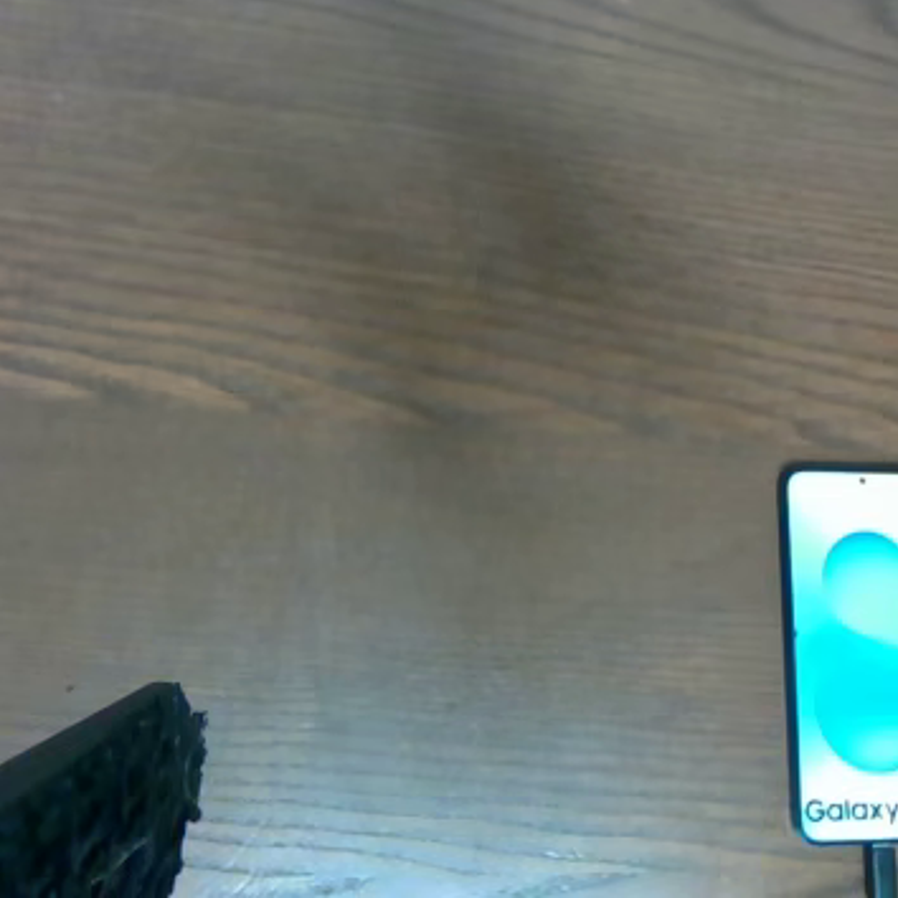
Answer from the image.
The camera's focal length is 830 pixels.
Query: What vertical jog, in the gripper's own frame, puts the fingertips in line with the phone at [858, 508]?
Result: Down: 11.6 cm
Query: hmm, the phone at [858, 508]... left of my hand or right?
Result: Right
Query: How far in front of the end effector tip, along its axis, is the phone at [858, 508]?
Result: 24.6 cm
